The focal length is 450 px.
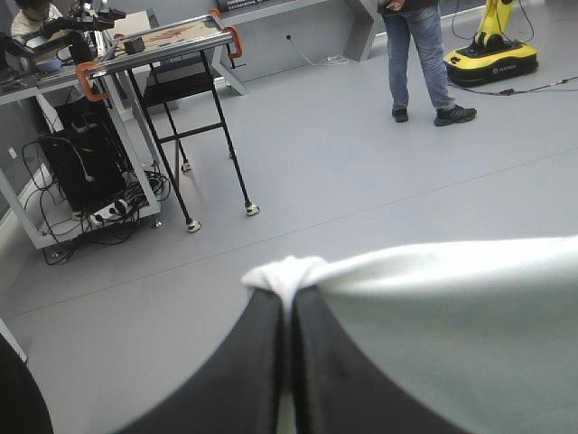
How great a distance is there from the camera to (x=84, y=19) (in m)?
1.686

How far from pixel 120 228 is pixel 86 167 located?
0.360m

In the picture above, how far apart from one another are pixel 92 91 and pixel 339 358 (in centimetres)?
178.1

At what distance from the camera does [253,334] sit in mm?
88

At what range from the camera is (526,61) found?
298.5cm

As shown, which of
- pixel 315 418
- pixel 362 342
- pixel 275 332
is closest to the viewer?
pixel 315 418

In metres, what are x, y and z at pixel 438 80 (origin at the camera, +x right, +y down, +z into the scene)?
(0.839, -0.624, 2.463)

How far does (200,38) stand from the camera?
1.645 m

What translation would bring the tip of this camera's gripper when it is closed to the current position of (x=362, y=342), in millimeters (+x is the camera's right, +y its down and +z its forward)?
(23, 16, 24)

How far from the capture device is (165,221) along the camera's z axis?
2.290 m

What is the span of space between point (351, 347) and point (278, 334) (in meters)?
0.017

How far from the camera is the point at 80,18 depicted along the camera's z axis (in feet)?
5.513

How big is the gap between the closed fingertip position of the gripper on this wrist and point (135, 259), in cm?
206.4

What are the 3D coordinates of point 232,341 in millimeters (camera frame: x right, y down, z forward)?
(-10, 28, 85)

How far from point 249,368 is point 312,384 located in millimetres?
11

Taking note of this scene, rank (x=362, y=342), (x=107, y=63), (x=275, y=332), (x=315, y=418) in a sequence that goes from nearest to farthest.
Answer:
(x=315, y=418), (x=275, y=332), (x=362, y=342), (x=107, y=63)

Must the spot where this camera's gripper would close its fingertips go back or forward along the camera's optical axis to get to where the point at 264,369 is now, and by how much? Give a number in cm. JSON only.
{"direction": "back", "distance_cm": 4.4}

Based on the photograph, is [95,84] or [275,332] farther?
[95,84]

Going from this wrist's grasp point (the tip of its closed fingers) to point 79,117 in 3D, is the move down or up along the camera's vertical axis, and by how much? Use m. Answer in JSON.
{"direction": "up", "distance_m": 0.383}

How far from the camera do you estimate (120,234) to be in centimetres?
227.2

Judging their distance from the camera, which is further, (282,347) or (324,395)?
(282,347)

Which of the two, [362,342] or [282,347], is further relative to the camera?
[362,342]

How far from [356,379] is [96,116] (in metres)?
2.230

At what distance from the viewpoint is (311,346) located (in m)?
0.084

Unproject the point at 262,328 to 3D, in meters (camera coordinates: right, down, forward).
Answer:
(-0.005, 0.027, 0.090)

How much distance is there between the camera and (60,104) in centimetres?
201.9

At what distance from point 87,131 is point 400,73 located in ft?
5.685
